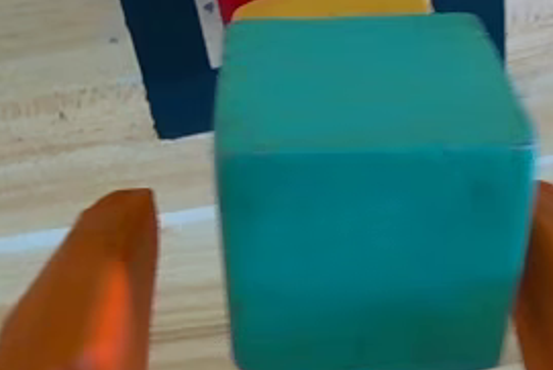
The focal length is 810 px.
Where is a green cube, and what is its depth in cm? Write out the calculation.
Pixel: (376, 144)
Edge pixels: (219, 200), (533, 192)
Size in pixels = sqrt((533 - 219)^2 + (200 - 192)^2) = 314 px
True size ≈ 3.9 cm
Distance = focal length * true size / size in pixels = 810 * 3.9 / 314 = 10.1 cm
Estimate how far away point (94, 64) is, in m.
0.224
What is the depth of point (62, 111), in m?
0.233
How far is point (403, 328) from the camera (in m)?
0.112
